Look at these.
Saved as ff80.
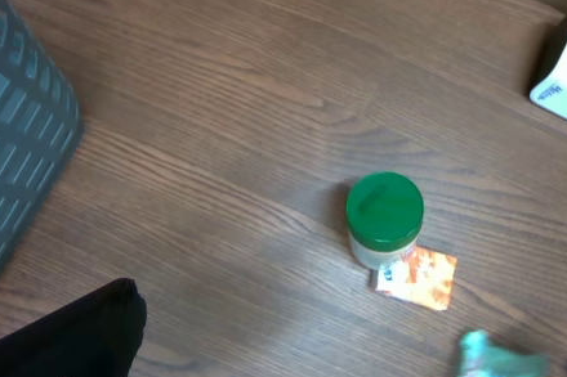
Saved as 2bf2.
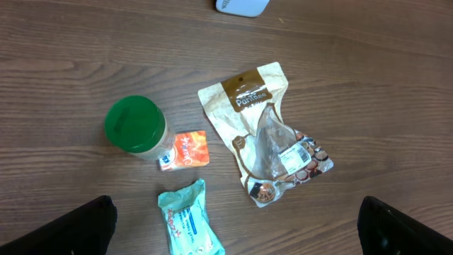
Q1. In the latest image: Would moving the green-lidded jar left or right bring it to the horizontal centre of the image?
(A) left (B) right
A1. B

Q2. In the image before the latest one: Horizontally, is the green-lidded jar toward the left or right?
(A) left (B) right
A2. B

